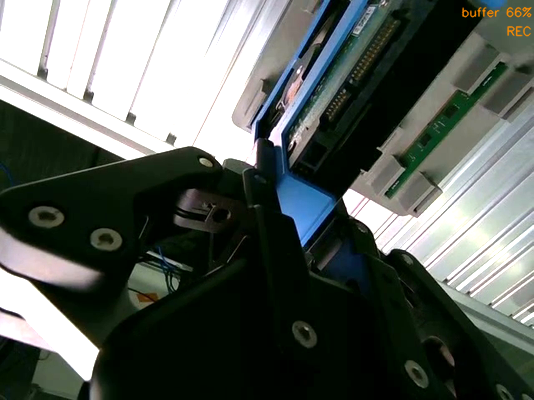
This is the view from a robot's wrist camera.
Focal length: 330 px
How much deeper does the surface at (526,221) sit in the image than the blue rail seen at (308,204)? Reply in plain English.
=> The surface at (526,221) is 8.8 in farther back.
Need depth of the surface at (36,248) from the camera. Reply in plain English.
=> 2.4 in or so.
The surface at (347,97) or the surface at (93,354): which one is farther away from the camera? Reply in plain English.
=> The surface at (347,97) is the more distant one.
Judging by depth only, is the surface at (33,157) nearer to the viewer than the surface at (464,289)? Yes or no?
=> No.
